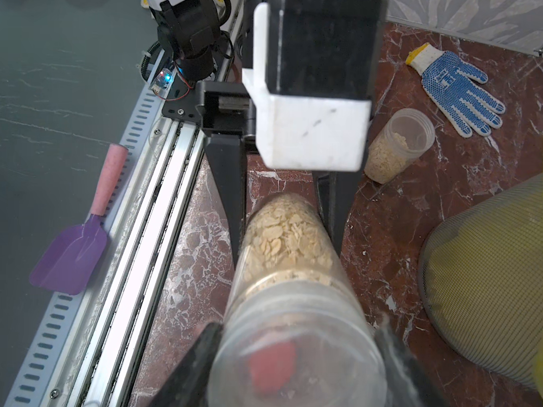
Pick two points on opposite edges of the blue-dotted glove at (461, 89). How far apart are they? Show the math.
Actual size ≈ 20.4 cm
Edge pixels: (425, 44), (490, 126)
Size in the image = √((490 − 425)² + (126 − 44)²) = 105 px
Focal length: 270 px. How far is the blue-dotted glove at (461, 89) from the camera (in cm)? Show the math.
Depth = focal length × actual size / size in the image = 270 × 20.4 / 105 = 52.5 cm
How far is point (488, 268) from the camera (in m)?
0.283
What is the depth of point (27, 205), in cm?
40.2
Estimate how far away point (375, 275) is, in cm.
42.2
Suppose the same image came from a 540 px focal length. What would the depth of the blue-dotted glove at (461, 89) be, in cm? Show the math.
Depth = focal length × actual size / size in the image = 540 × 20.4 / 105 = 104.9 cm
